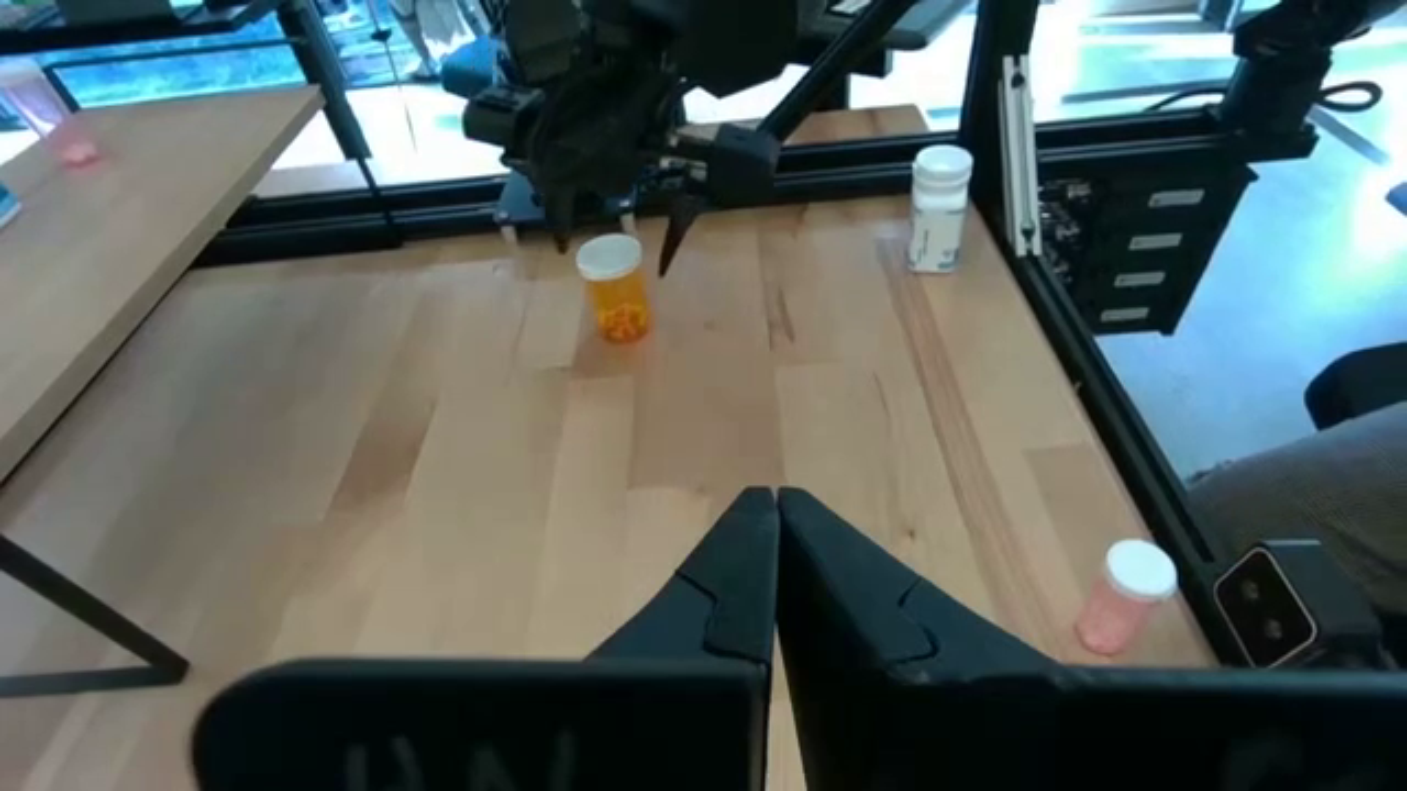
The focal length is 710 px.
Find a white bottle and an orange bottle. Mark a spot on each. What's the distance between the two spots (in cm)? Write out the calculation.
White bottle: pixel (939, 163), depth ≈ 50.0 cm
Orange bottle: pixel (607, 255), depth ≈ 48.6 cm
Difference across the image ≈ 24.2 cm
Depth difference = 50.0 - 48.6 = 1.4 cm
Straight-line distance = √(difference across the image² + depth difference²) = √(24.2² + 1.4²) = 24.2 cm
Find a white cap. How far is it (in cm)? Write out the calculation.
Location: (1139, 572)
Edge pixels: (1106, 570), (1175, 570)
Size in the image = 1175 - 1106 = 69 px
Real size ≈ 2.7 cm
Distance from the camera = focal length × real size / size in the image = 710 × 2.7 / 69 = 27.8 cm
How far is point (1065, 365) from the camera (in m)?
0.480
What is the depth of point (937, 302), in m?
0.526
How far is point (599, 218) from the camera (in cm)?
62.8
